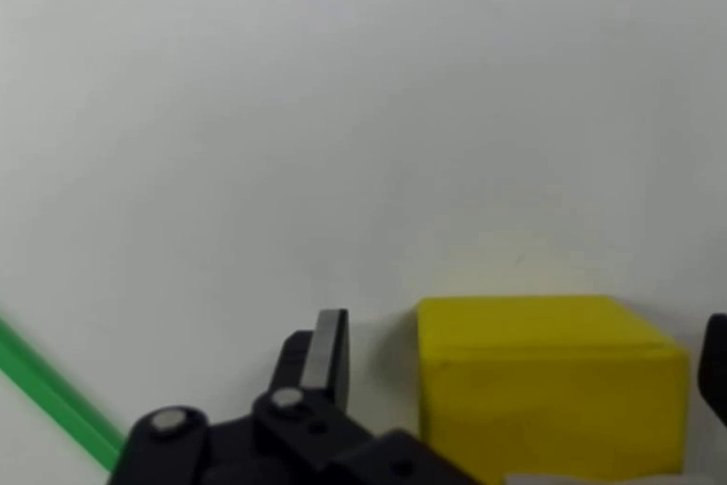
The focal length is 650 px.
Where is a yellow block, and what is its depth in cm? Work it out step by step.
Pixel: (550, 409)
Opposite edges: (419, 392), (689, 388)
Size in the image = √((689 − 419)² + (392 − 388)²) = 270 px
Actual size ≈ 5.4 cm
Depth = focal length × actual size / size in the image = 650 × 5.4 / 270 = 13.0 cm
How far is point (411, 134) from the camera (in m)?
0.162
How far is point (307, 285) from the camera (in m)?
0.168
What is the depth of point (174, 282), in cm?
16.9
